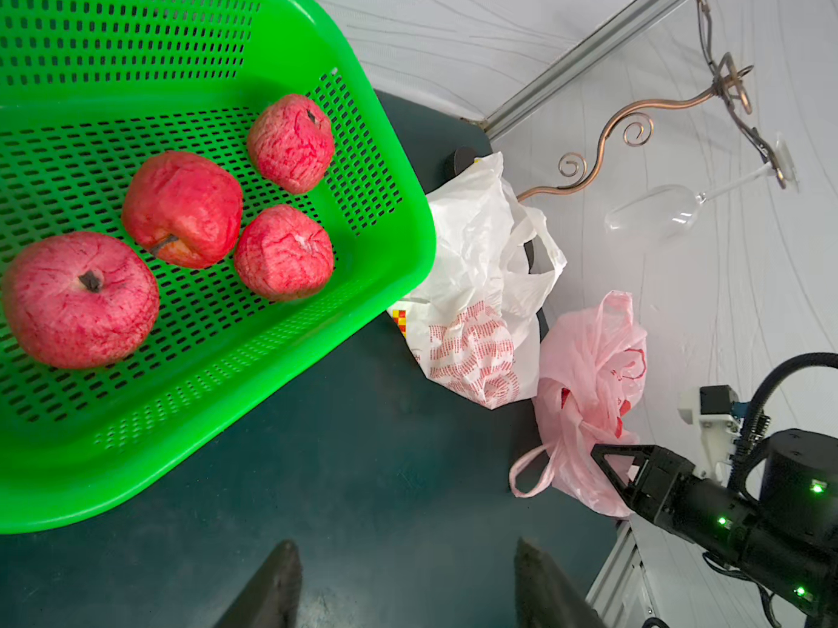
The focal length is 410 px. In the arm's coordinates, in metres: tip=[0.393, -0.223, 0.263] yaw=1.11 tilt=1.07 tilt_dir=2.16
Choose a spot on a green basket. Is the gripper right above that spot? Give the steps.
Green basket: pixel (10, 96)
Where the gripper would land: (153, 536)
Error right in the picture ≈ -0.138 m
Error up in the picture ≈ 0.242 m
Picture right, in the arm's axes = (cos(yaw), sin(yaw)) = (cos(1.11), sin(1.11)) = (0.445, 0.896)
Picture up, in the arm's axes = (-sin(yaw), cos(yaw)) = (-0.896, 0.445)
Move = error right * picture right + error up * picture up = -0.138 * (0.445, 0.896) + 0.242 * (-0.896, 0.445) = (-0.278, -0.016) m
New position = tip + move = (0.393, -0.223) + (-0.278, -0.016) = (0.115, -0.239) m
Distance to move = sqrt((-0.278)^2 + (-0.016)^2) = 0.278 m
Lined up (within 0.02 m)? 0.278 >= 0.02, so no
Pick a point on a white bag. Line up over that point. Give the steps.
White bag: pixel (466, 318)
Where the gripper would land: (153, 536)
Error right in the picture ≈ 0.231 m
Error up in the picture ≈ 0.191 m
Picture right, in the arm's axes = (cos(yaw), sin(yaw)) = (cos(1.11), sin(1.11)) = (0.445, 0.896)
Picture up, in the arm's axes = (-sin(yaw), cos(yaw)) = (-0.896, 0.445)
Move = error right * picture right + error up * picture up = 0.231 * (0.445, 0.896) + 0.191 * (-0.896, 0.445) = (-0.068, 0.292) m
New position = tip + move = (0.393, -0.223) + (-0.068, 0.292) = (0.325, 0.069) m
Distance to move = sqrt((-0.068)^2 + 0.292^2) = 0.300 m
Lined up to begin with (within 0.02 m)? 0.300 >= 0.02, so no
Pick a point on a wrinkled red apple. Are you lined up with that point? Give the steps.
Wrinkled red apple: pixel (78, 282)
Where the gripper would land: (153, 536)
Error right in the picture ≈ -0.076 m
Error up in the picture ≈ 0.117 m
Picture right, in the arm's axes = (cos(yaw), sin(yaw)) = (cos(1.11), sin(1.11)) = (0.445, 0.896)
Picture up, in the arm's axes = (-sin(yaw), cos(yaw)) = (-0.896, 0.445)
Move = error right * picture right + error up * picture up = -0.076 * (0.445, 0.896) + 0.117 * (-0.896, 0.445) = (-0.139, -0.016) m
New position = tip + move = (0.393, -0.223) + (-0.139, -0.016) = (0.254, -0.239) m
Distance to move = sqrt((-0.139)^2 + (-0.016)^2) = 0.140 m
Lined up (within 0.02 m)? 0.140 >= 0.02, so no
